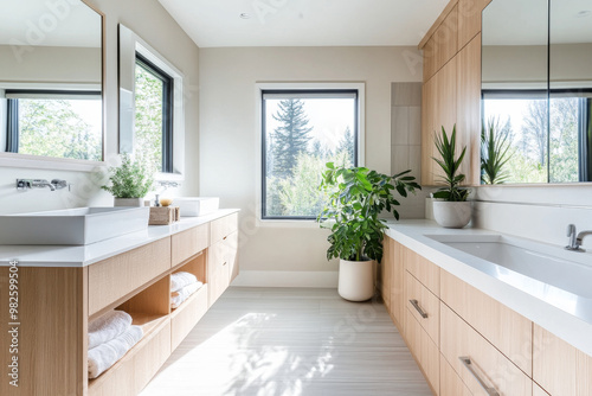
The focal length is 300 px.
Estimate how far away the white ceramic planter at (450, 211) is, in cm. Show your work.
Edges: (432, 212), (472, 212)
Real size: about 28.3 cm
Size in pixels = 472 - 432 = 40 px
Distance from the camera = focal length * real size / size in pixels = 300 * 28.3 / 40 = 212.2 cm
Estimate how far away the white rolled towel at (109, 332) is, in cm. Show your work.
Edges: (87, 338), (130, 315)
Real size: about 19.1 cm
Size in pixels = sqrt((130 - 87)^2 + (338 - 315)^2) = 49 px
Distance from the camera = focal length * real size / size in pixels = 300 * 19.1 / 49 = 116.9 cm
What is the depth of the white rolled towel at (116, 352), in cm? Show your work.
Edges: (88, 367), (141, 327)
Real size: about 23.8 cm
Size in pixels = sqrt((141 - 88)^2 + (367 - 327)^2) = 66 px
Distance from the camera = focal length * real size / size in pixels = 300 * 23.8 / 66 = 108.2 cm
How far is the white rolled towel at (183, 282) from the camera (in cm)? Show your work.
Edges: (170, 289), (197, 280)
Real size: about 16.9 cm
Size in pixels = sqrt((197 - 170)^2 + (289 - 280)^2) = 28 px
Distance from the camera = focal length * real size / size in pixels = 300 * 16.9 / 28 = 181.1 cm
